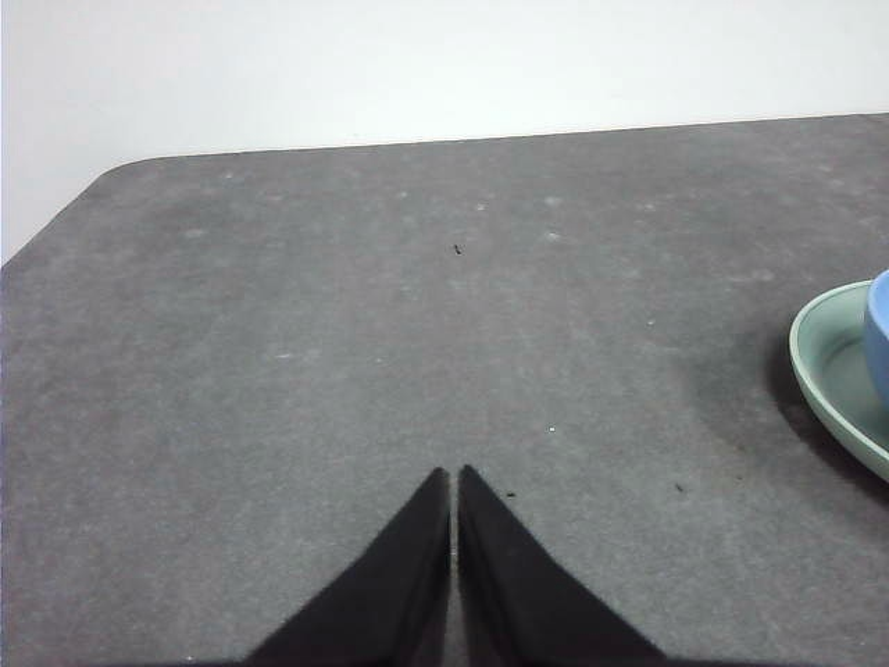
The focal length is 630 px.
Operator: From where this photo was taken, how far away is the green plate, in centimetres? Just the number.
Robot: 34.3
